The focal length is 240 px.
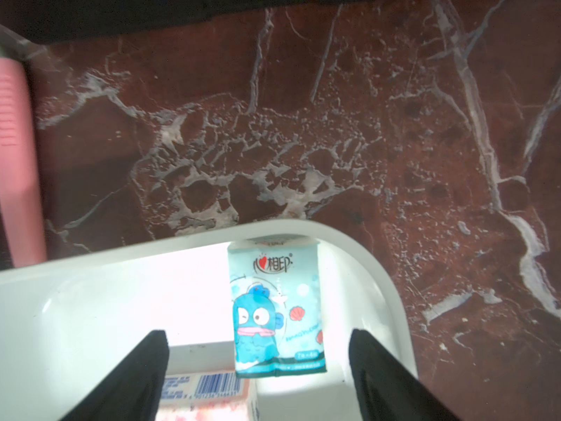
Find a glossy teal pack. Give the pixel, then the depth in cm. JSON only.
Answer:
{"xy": [276, 313], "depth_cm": 13.5}

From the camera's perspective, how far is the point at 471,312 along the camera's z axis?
6.78 inches

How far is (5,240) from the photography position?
160mm

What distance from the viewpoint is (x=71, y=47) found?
15.4 cm

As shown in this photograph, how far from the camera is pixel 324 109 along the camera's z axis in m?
0.161

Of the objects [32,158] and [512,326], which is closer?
[32,158]

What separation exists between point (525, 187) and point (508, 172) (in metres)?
0.014

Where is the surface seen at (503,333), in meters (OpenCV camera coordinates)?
(0.146, 0.076, 0.174)

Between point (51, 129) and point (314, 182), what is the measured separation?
19.5 centimetres

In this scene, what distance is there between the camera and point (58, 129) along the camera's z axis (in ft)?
0.514

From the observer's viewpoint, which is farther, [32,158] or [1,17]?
[32,158]

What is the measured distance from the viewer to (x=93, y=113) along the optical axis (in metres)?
0.157

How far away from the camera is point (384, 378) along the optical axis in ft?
0.248

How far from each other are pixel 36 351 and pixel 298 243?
20.2 centimetres

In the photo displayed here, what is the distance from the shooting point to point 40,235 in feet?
0.507

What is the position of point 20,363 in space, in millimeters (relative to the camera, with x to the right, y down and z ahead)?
(-177, 98, 145)

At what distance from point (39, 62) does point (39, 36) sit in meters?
0.021
